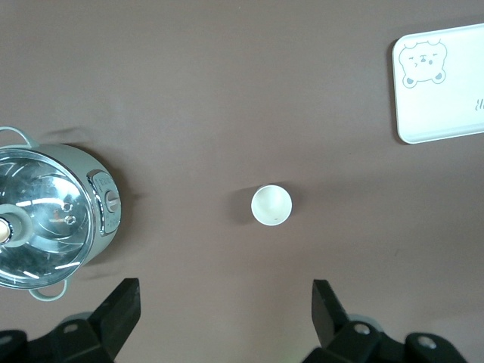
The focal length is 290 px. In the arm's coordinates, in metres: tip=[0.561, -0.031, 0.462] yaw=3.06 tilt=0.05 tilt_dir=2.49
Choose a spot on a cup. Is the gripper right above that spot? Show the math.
Cup: at (271, 204)
Going straight down, the gripper lands at: (229, 188)
Offset right in the picture ≈ 0.084 m
Offset up in the picture ≈ -0.031 m
Picture right, in the arm's axes = (cos(yaw), sin(yaw)) = (cos(3.06), sin(3.06)) = (-0.997, 0.082)
Picture up, in the arm's axes = (-sin(yaw), cos(yaw)) = (-0.082, -0.997)
Move = offset right * picture right + offset up * picture up = 0.084 * (-0.997, 0.082) + (-0.031) * (-0.082, -0.997) = (-0.081, 0.038) m
Target = tip + move = (0.561, -0.031) + (-0.081, 0.038) = (0.480, 0.007) m
Length of the move = sqrt((-0.081)^2 + 0.038^2) = 0.089 m
Lined up (within 0.02 m)? 0.089 >= 0.02, so no
